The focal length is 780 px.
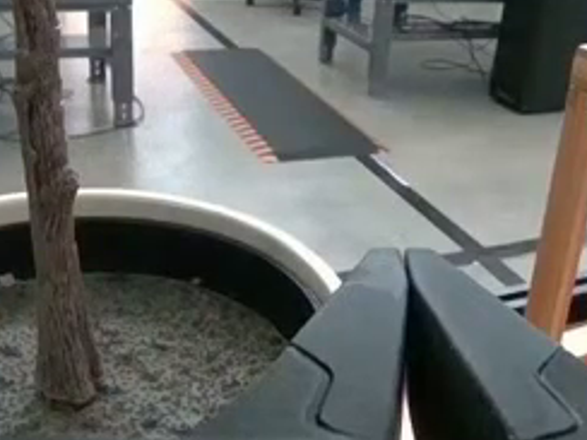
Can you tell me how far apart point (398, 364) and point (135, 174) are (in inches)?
104.80

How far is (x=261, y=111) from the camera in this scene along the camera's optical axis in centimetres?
334.4

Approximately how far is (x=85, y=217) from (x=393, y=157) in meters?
2.732

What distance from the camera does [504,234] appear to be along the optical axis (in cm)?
246.4

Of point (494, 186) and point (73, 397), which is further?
point (494, 186)

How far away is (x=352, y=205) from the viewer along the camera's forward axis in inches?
101.41

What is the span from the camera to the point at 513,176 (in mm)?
2907

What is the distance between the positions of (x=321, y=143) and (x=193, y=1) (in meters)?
2.486

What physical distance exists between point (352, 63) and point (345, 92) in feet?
1.574

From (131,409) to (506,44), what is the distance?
356.8 centimetres

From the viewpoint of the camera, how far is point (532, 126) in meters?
3.429

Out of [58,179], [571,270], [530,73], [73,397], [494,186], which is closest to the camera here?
[58,179]

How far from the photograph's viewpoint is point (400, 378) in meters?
0.071

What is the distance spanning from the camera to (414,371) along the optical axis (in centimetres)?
9.1

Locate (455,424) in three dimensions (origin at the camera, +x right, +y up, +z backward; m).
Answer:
(0.016, -0.020, -0.078)

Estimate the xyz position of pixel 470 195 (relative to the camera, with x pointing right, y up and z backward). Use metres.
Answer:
(0.625, 0.087, -2.722)

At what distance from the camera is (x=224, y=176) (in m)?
2.726

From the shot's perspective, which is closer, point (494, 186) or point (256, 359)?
point (256, 359)

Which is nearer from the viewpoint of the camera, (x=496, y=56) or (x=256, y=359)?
(x=256, y=359)

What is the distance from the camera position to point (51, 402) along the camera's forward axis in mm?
249

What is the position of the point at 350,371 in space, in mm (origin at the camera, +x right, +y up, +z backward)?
(5, -13, -70)

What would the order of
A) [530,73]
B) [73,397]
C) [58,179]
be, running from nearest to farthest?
[58,179] < [73,397] < [530,73]

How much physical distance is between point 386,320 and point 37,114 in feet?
0.475
